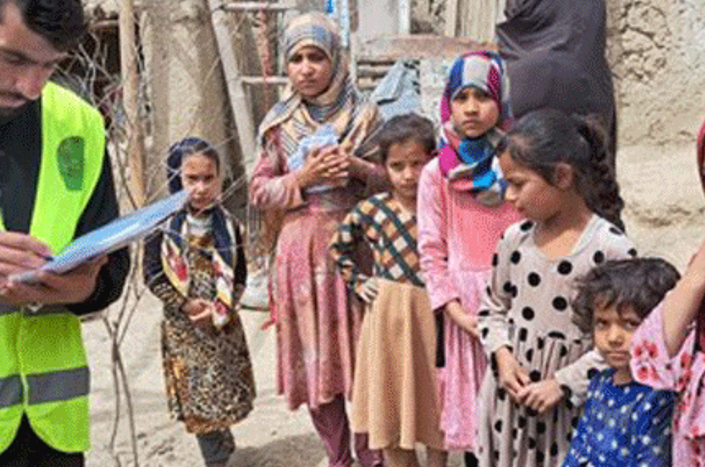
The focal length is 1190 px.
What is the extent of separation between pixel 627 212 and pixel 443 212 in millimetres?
3296

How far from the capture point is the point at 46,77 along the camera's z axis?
198cm

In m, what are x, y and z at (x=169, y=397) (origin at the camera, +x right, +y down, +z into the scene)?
(-0.64, 0.57, 4.13)

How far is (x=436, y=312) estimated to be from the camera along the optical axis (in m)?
3.44

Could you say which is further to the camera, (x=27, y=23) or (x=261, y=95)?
(x=261, y=95)

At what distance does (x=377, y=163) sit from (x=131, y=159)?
3.15m

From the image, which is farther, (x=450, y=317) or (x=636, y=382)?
(x=450, y=317)

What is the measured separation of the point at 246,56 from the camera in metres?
8.20

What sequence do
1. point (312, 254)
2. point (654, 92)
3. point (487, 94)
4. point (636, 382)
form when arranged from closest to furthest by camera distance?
point (636, 382)
point (487, 94)
point (312, 254)
point (654, 92)

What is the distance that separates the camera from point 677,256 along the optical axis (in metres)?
5.99

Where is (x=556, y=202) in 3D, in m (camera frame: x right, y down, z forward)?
(0.49, -0.07, 2.83)

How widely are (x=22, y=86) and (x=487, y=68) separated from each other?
1.63 metres

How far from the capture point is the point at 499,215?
3331 mm

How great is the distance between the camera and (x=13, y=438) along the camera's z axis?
6.72 feet

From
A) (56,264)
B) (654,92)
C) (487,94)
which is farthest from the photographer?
(654,92)

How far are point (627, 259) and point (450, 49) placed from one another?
4.69 m

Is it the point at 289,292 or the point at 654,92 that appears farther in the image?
the point at 654,92

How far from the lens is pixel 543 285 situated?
9.50 feet

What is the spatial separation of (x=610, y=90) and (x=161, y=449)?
2.20m

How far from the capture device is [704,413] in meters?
2.20

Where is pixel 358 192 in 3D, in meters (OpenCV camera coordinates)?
(0.02, -0.13, 3.90)

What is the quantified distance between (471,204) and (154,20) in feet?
16.3

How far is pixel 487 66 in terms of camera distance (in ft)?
10.8
